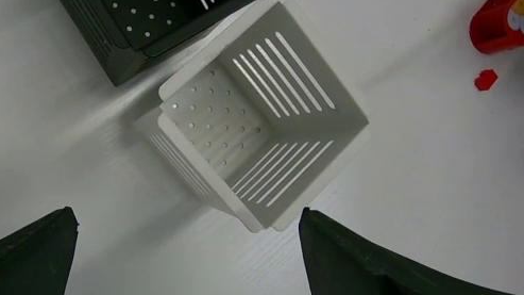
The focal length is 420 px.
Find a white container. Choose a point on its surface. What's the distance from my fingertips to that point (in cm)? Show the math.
Where the fingertips would meet: pixel (185, 219), depth ~ 14.9 cm
White container: pixel (258, 124), depth ~ 29.7 cm
Forward = object depth - fingertip depth = 29.7 - 14.9 = 14.8 cm
Right of the fingertips ~ 4.5 cm
Down from the fingertips ~ -5.0 cm
Straight-line distance = sqrt(forward**2 + right**2 + down**2) = sqrt(14.8**2 + 4.5**2 + (-5.0)**2) = 16.3 cm
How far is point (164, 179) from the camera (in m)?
0.28
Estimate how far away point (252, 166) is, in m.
0.28
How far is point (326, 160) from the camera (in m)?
0.20
